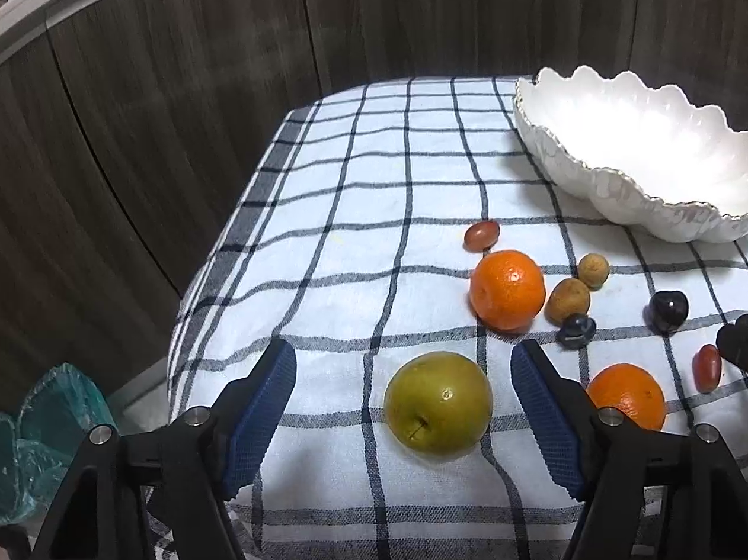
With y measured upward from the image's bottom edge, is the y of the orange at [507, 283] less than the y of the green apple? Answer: no
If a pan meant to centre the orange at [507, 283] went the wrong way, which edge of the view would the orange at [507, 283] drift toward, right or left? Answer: right
